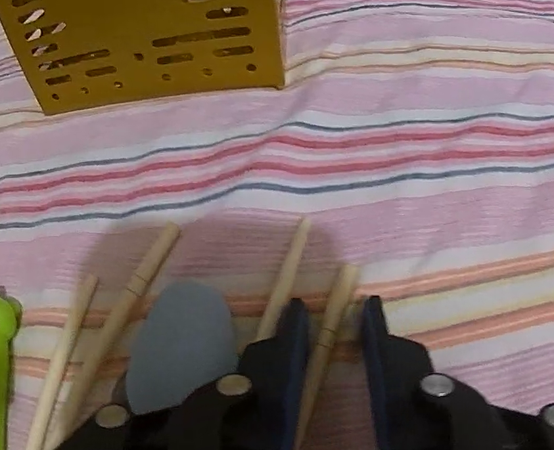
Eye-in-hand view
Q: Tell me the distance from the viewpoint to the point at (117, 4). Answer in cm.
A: 16.1 cm
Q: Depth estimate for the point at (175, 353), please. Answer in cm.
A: 11.5 cm
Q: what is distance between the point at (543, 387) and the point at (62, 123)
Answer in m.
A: 0.252 m
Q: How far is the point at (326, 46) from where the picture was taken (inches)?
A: 8.2 in
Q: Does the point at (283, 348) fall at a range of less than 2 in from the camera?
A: nope
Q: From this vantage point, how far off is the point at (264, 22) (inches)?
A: 6.7 in
